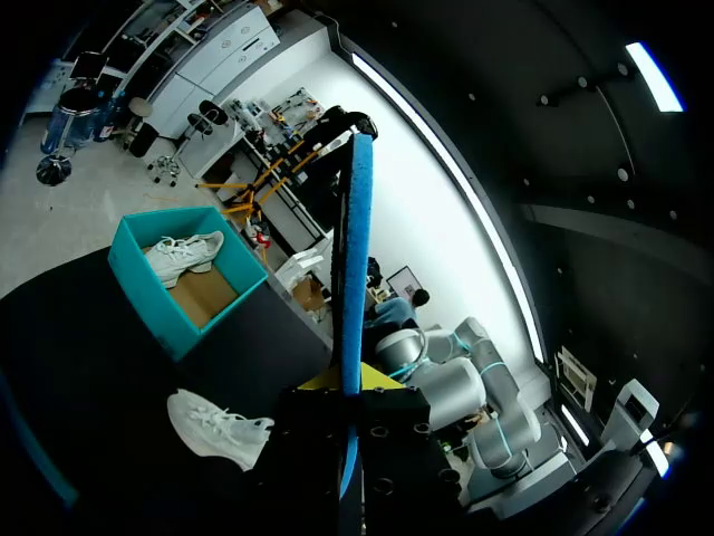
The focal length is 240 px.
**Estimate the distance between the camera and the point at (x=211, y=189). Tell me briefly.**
Somewhere near 2.39 meters.

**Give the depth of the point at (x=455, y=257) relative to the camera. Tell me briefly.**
About 3.17 meters from the camera.

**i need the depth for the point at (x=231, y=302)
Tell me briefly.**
Roughly 0.66 meters.

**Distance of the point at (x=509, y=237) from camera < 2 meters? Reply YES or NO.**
NO.

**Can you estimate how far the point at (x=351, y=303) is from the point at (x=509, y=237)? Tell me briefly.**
~3.34 meters

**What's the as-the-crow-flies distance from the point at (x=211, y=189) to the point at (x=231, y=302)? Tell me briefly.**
approx 2.49 meters

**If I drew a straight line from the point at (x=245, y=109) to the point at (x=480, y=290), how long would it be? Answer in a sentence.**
I get 4.31 meters.

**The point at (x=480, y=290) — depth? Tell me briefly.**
Estimated at 3.29 meters.

